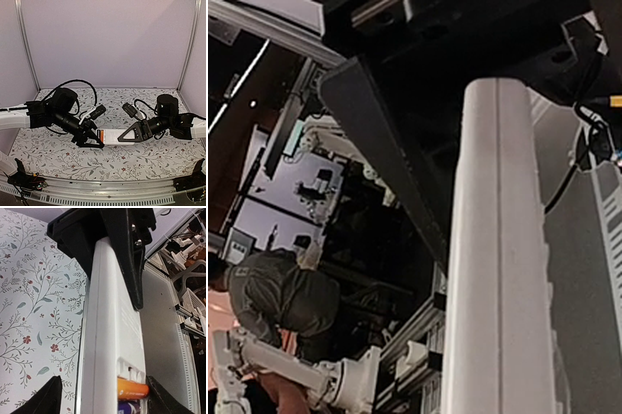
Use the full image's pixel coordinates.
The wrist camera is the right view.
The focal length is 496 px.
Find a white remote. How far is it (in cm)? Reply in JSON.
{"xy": [503, 342], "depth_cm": 7.0}
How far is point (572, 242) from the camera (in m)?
0.55
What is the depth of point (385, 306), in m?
3.31
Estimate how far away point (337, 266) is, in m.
3.38
